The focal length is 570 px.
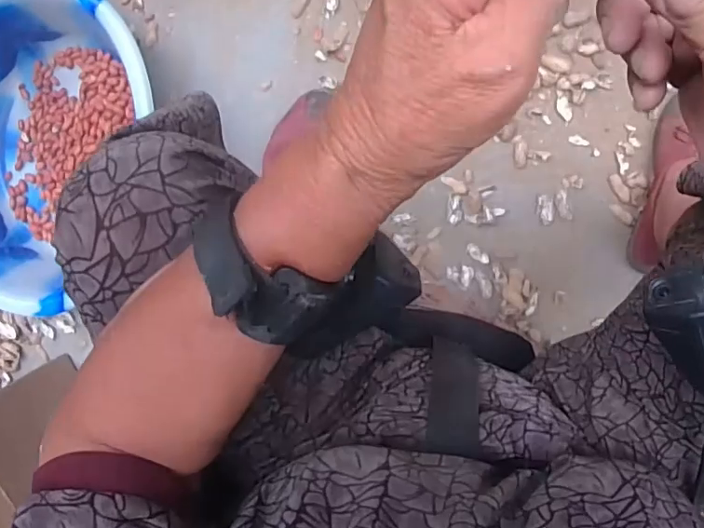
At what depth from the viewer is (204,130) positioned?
16.33 inches

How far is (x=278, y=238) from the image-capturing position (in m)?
0.19

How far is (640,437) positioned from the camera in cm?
32.8

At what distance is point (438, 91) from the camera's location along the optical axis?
0.513 ft

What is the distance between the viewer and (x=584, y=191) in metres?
0.63

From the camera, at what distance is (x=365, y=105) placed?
0.17m

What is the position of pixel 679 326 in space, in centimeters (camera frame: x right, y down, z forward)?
(12.7, 3.0, 20.1)

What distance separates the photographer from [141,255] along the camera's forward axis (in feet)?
0.79

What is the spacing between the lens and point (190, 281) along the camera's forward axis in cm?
20.5

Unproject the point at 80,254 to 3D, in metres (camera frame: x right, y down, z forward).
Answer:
(-0.124, 0.002, 0.239)

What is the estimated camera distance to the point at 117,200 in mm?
239
